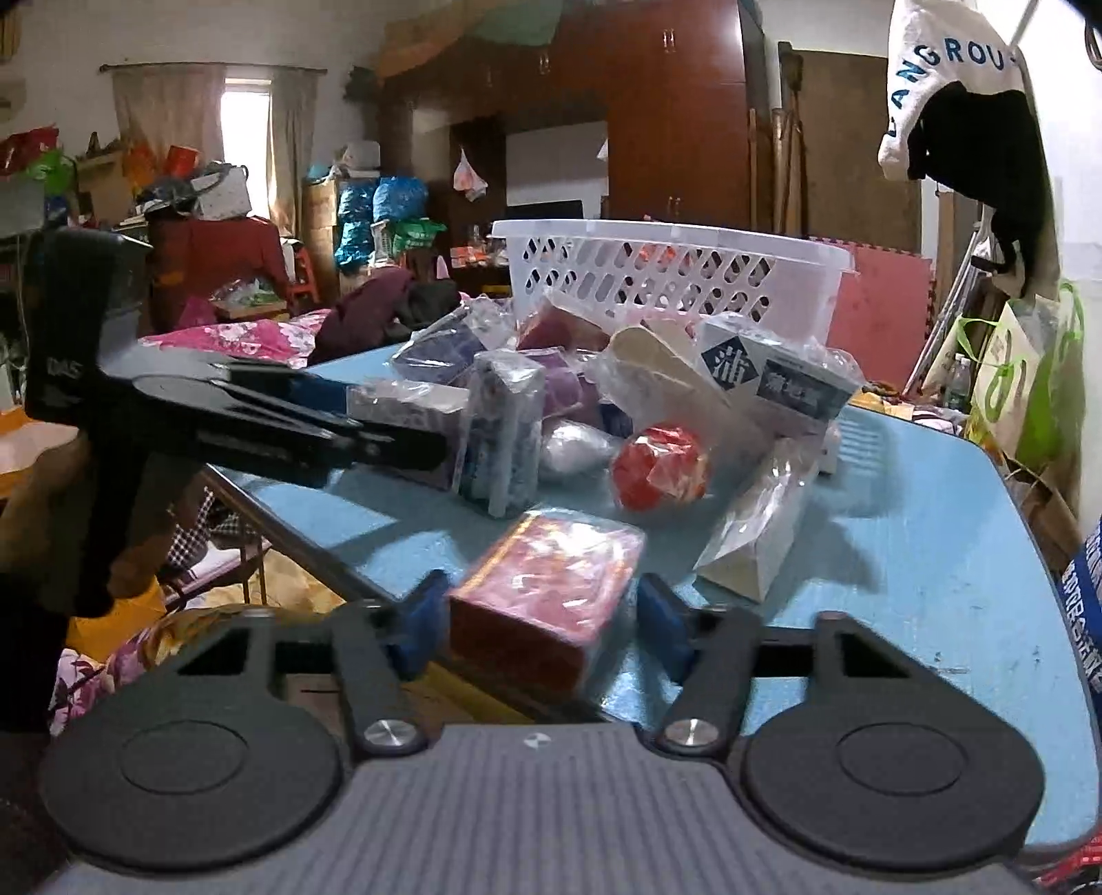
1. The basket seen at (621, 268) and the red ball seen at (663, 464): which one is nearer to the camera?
The red ball.
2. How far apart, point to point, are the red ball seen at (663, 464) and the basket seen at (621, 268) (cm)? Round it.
20 centimetres.
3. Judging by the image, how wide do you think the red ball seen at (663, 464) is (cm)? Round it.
4 centimetres.
